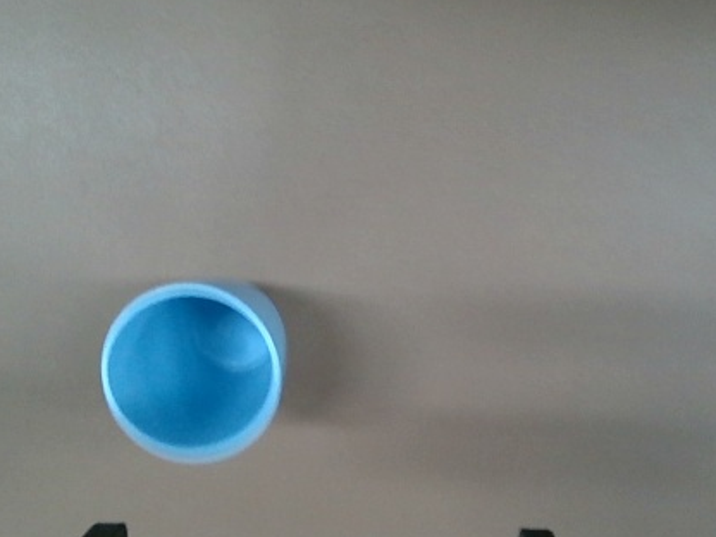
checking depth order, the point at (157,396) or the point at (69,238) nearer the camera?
The point at (157,396).
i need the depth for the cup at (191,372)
37.4 centimetres.
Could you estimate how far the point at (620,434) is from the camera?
39.9 centimetres.
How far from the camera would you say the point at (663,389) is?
39.6 centimetres.
